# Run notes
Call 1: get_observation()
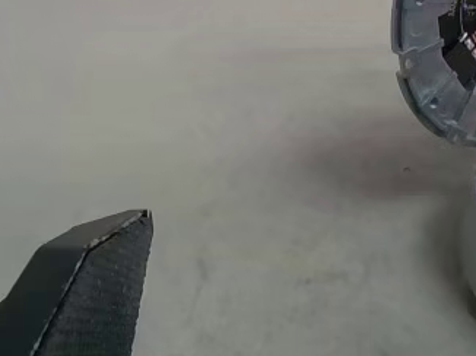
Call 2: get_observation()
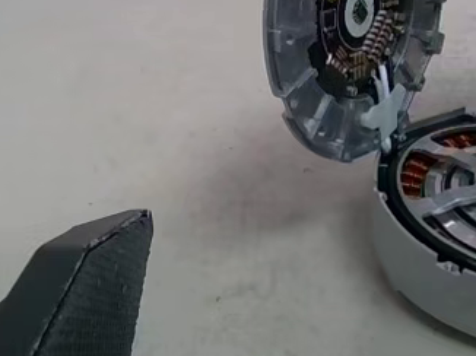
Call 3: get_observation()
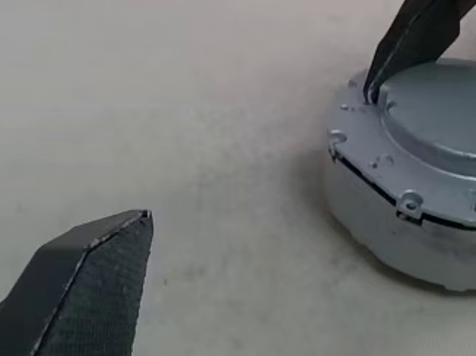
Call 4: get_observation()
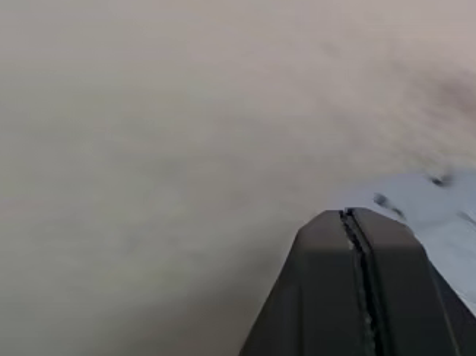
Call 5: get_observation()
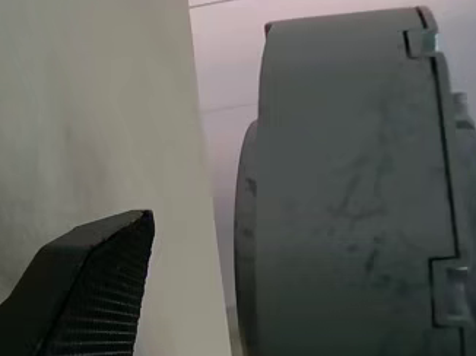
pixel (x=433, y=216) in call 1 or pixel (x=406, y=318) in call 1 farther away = pixel (x=433, y=216) in call 1
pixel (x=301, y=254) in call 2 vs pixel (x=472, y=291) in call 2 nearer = pixel (x=472, y=291) in call 2
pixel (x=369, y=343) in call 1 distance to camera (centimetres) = 15
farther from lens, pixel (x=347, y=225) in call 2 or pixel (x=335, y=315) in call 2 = pixel (x=347, y=225) in call 2
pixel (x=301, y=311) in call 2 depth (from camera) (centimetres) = 17
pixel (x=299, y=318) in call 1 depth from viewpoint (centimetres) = 16
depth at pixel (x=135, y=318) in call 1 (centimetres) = 9
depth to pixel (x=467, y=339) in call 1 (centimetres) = 15
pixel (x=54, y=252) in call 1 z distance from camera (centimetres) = 8
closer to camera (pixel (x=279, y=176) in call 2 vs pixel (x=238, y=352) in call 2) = pixel (x=238, y=352) in call 2
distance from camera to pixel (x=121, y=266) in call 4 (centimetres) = 15
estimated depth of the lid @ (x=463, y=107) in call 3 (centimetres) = 17
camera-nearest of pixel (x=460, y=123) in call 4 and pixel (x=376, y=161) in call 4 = pixel (x=376, y=161) in call 4
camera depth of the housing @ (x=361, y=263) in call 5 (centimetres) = 8
